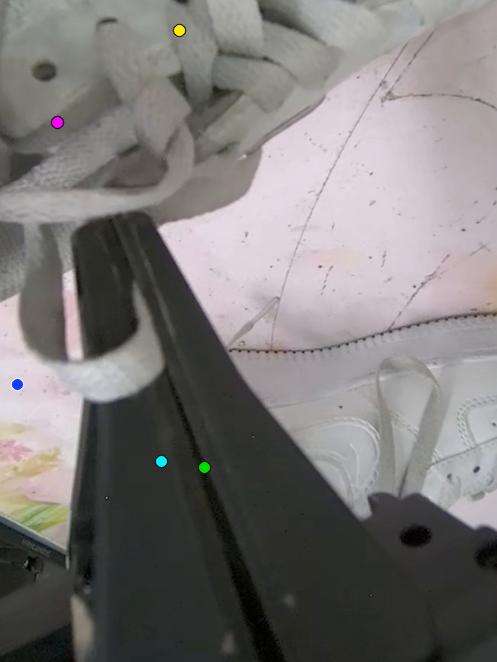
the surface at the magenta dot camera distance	9.4 cm
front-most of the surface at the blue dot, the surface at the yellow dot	the surface at the yellow dot
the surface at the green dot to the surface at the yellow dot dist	7.5 cm
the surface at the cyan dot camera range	8.8 cm
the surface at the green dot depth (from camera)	9.2 cm
